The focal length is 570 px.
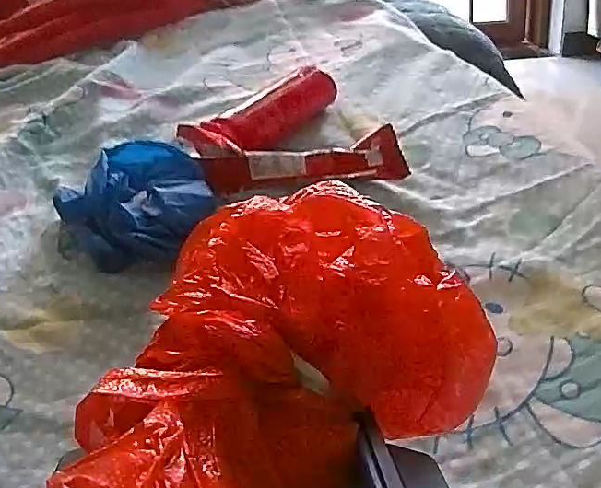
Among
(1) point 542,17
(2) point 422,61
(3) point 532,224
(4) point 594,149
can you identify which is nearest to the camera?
(3) point 532,224

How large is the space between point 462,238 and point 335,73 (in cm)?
19.3

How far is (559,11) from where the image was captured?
1792 mm

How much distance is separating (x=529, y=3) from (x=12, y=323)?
2.13m

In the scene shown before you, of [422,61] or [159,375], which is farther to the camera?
[422,61]

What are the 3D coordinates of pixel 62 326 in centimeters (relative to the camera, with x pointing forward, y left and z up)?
(22.0, 9.9, -3.4)

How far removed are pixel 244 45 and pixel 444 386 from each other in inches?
15.76

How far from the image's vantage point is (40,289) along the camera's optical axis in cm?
23.8

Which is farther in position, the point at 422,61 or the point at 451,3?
the point at 451,3

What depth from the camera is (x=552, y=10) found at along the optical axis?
1.84 metres

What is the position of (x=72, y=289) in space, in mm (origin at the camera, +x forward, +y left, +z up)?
(236, 101, -20)

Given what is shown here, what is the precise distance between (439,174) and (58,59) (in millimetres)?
379

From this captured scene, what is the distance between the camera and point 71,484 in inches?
3.03

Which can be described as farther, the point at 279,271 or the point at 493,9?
the point at 493,9

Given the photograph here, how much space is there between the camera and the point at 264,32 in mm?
465

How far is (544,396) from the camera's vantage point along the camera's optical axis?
0.586 ft

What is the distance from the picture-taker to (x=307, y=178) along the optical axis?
0.912 feet

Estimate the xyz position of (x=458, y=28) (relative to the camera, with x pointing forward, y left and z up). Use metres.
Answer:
(0.789, -0.242, 0.325)

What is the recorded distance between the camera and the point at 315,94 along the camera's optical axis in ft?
1.09

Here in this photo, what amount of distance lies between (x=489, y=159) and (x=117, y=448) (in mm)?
259

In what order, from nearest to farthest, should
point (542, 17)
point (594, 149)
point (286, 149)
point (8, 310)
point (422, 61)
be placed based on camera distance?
point (8, 310), point (286, 149), point (422, 61), point (594, 149), point (542, 17)

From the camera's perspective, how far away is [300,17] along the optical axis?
477 mm

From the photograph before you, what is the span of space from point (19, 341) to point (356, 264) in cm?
16.9
